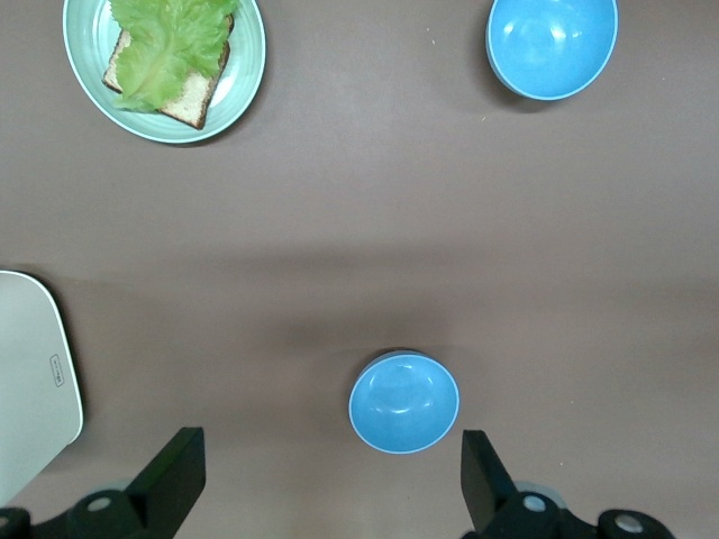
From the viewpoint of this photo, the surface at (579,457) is 0.62m away.
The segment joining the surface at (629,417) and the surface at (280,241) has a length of 0.54m.
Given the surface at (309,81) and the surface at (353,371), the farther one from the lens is the surface at (353,371).
